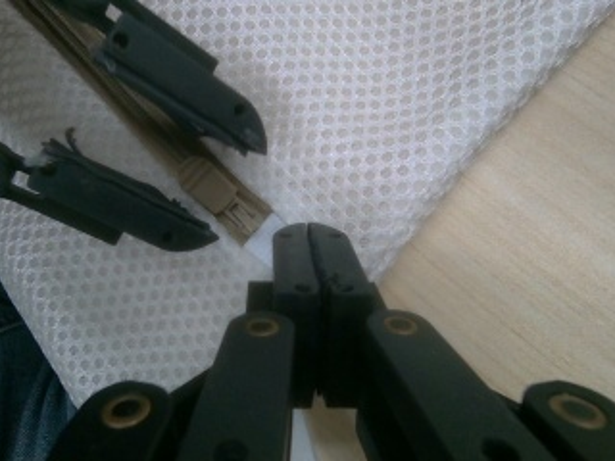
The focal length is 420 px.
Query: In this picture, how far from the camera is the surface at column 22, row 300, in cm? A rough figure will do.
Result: The camera is 11 cm from the surface at column 22, row 300.
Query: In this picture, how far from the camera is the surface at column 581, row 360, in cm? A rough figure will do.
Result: The camera is 11 cm from the surface at column 581, row 360.
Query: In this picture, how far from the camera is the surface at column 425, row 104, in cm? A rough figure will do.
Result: The camera is 11 cm from the surface at column 425, row 104.
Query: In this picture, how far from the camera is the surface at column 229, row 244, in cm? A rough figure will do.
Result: The camera is 11 cm from the surface at column 229, row 244.
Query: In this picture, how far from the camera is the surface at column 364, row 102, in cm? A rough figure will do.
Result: The camera is 11 cm from the surface at column 364, row 102.
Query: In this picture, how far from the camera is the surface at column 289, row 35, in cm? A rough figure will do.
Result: The camera is 12 cm from the surface at column 289, row 35.
